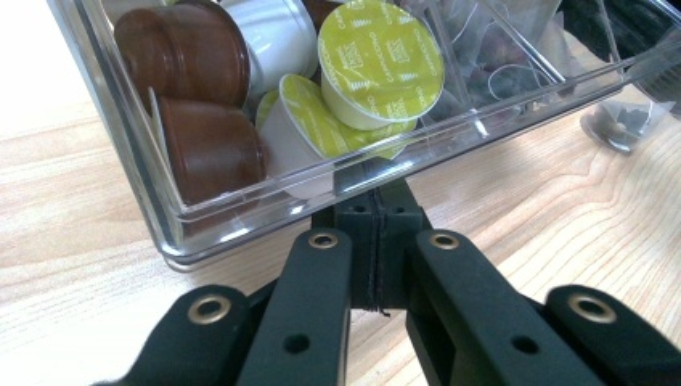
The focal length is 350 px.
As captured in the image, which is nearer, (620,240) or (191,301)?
(191,301)

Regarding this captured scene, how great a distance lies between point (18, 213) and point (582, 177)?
0.364 metres

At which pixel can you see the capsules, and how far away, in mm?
[378, 60], 135 mm

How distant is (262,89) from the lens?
0.153 meters

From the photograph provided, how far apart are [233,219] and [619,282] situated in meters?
0.253

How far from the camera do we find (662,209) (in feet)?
0.916

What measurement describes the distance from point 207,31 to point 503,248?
0.202 m

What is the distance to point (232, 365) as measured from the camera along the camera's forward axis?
0.173 ft

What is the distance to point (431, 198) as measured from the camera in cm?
22.8

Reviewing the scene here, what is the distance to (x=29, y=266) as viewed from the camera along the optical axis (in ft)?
0.502

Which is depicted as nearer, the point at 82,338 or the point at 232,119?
the point at 232,119

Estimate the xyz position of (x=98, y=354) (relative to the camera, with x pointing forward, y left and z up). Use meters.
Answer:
(0.142, 0.100, -0.066)

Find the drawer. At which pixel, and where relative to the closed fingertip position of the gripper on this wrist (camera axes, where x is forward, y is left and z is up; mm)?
[322, 145], offset (8, 16, 18)

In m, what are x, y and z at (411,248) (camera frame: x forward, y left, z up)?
(0.081, -0.017, -0.013)

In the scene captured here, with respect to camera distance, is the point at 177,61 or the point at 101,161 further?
the point at 101,161

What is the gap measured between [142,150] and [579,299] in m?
0.108

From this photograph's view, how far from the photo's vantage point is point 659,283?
23.6 cm

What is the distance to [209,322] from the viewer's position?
0.189 feet

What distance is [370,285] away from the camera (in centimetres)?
9.1
